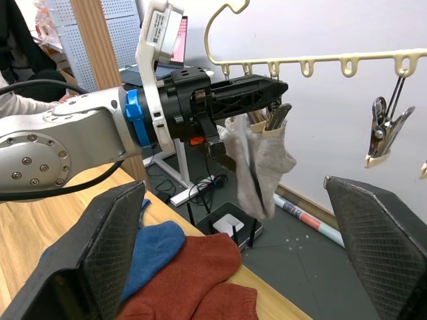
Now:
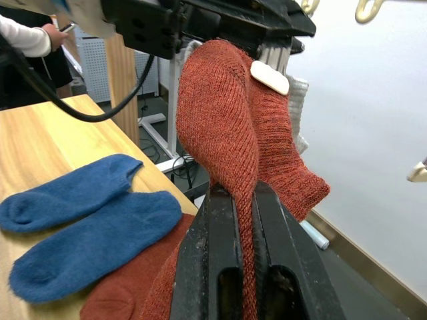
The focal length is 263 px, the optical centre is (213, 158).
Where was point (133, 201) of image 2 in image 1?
[144, 233]
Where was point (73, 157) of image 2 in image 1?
hidden
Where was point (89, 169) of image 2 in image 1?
hidden
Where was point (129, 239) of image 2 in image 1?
[145, 265]
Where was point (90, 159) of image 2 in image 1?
hidden
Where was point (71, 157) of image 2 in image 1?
hidden
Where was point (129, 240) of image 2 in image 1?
[145, 266]
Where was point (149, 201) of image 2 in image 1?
[157, 232]
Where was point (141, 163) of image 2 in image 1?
[148, 200]
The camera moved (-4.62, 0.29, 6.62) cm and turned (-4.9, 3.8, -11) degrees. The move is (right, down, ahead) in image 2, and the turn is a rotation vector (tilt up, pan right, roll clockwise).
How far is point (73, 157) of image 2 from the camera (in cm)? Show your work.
Match in image 1: hidden, so can't triangulate
Depth by eye ≈ 41.4 cm
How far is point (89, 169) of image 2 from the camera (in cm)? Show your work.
Match in image 1: hidden, so can't triangulate
Depth by eye ≈ 38.1 cm
